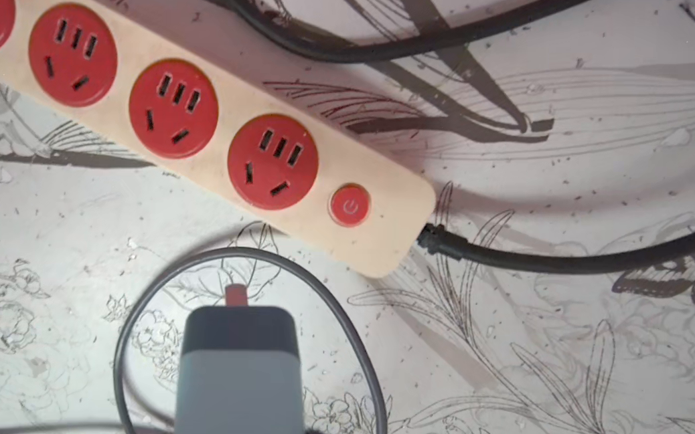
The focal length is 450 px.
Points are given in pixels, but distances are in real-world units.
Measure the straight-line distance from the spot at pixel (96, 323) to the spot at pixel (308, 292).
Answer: 117 millimetres
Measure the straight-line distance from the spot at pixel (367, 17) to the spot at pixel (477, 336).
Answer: 154 millimetres
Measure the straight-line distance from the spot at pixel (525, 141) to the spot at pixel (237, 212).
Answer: 132 millimetres
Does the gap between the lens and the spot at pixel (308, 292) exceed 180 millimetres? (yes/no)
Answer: yes
